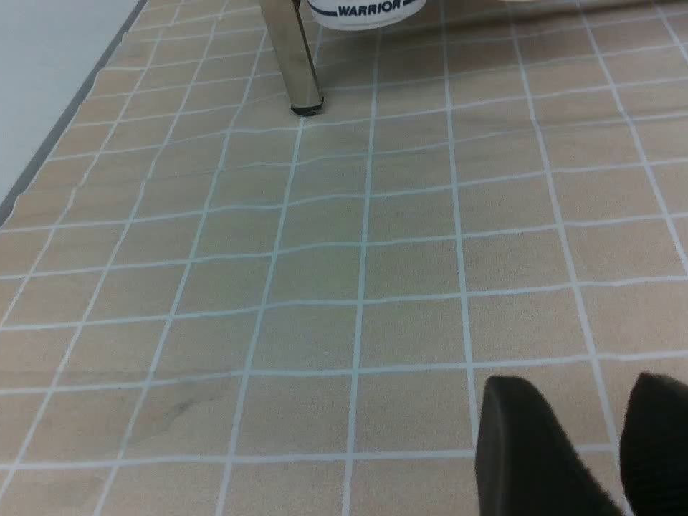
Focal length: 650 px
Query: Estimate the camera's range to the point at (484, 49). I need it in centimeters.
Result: 44.9 cm
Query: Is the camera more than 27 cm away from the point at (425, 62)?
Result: yep
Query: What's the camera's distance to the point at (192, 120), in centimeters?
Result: 45.7 cm
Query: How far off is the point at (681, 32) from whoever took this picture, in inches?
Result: 16.4 in
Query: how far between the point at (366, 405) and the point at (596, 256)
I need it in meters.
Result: 0.126 m
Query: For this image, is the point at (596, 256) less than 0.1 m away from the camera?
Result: nope
